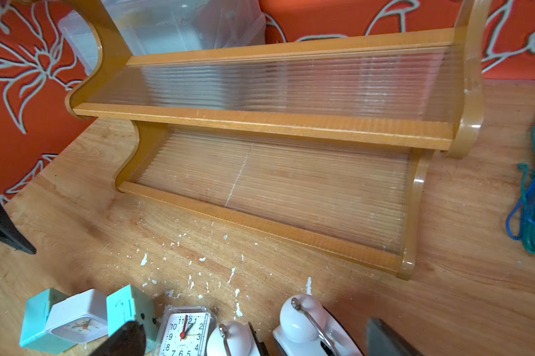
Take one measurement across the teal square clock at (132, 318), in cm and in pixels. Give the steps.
Physical size ≈ 5.1 cm
Edges: (108, 320), (153, 318)
Size in the image = √((153 - 108)² + (320 - 318)²) = 45 px
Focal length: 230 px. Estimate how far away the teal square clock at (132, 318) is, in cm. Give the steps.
Depth = focal length × physical size / size in the image = 230 × 5.1 / 45 = 26.1 cm
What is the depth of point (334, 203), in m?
0.34
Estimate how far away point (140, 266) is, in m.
0.36
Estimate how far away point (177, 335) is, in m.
0.27
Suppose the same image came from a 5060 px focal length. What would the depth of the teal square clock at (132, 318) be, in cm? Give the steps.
Depth = focal length × physical size / size in the image = 5060 × 5.1 / 45 = 573.5 cm
